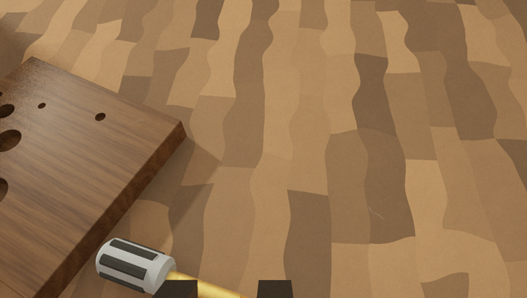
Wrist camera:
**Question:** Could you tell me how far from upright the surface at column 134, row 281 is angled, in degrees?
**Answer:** 37 deg

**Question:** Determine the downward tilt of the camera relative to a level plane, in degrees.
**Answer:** 56 deg

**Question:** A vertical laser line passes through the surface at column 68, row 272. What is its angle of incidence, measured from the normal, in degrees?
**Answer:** 90 deg

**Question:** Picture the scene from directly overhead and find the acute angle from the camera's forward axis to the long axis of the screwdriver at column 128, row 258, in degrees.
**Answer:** 68 deg

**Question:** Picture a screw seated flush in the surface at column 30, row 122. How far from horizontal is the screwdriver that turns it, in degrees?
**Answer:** 90 deg

